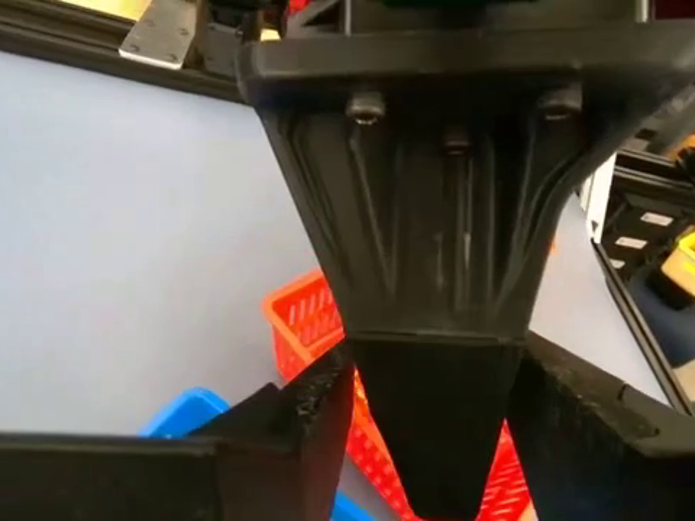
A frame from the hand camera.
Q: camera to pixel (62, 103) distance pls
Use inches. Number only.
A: 14.6
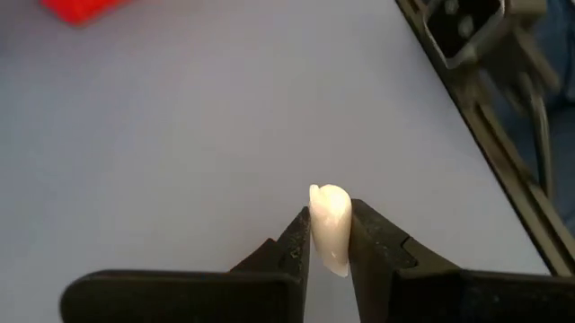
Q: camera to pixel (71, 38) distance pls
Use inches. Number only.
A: 6.7
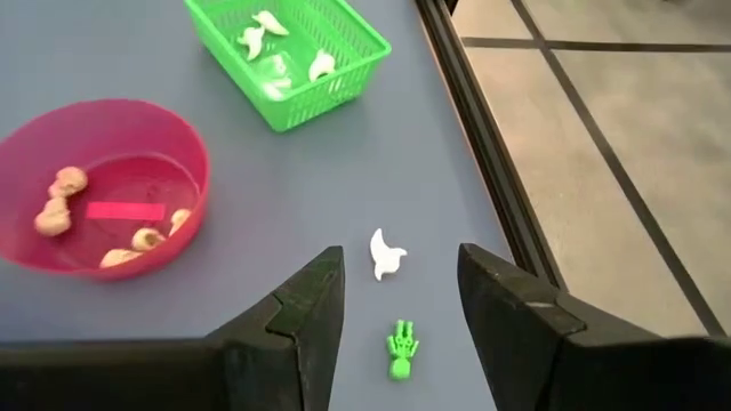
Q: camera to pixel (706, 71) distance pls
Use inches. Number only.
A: 79.3
